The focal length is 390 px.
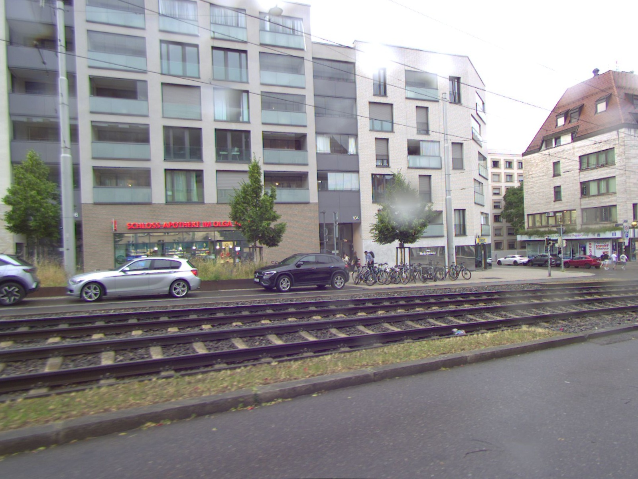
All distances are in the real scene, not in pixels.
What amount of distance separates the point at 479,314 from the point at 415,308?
1.54m

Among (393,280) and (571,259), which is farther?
(571,259)

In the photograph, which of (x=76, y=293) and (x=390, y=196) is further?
(x=390, y=196)

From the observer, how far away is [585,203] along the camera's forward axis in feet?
154

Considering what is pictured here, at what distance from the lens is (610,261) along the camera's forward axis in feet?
125

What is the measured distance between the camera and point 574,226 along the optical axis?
1895 inches

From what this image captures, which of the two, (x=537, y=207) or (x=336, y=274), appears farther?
(x=537, y=207)

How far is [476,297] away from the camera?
12337 mm

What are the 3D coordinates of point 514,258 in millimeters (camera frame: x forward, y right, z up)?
(50529, 25706, -2372)

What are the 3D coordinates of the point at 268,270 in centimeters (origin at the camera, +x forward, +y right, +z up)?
(1649, -211, -125)

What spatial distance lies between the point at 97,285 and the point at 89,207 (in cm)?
1524

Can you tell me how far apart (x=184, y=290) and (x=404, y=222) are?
1400cm

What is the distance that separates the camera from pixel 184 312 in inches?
380

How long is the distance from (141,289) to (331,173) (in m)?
20.1

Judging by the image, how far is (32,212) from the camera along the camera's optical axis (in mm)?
18620

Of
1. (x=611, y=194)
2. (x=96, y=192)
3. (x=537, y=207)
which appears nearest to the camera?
(x=96, y=192)

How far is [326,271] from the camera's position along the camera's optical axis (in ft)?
59.6

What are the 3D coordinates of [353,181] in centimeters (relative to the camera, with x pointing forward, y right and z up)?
(3203, 281, 451)

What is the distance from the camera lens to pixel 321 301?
37.9ft

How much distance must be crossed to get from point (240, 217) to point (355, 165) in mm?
13252

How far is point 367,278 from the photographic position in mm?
20411

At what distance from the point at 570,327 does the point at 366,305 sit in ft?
15.6

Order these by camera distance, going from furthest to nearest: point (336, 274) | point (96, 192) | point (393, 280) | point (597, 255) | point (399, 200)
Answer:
point (597, 255) > point (96, 192) > point (399, 200) > point (393, 280) > point (336, 274)
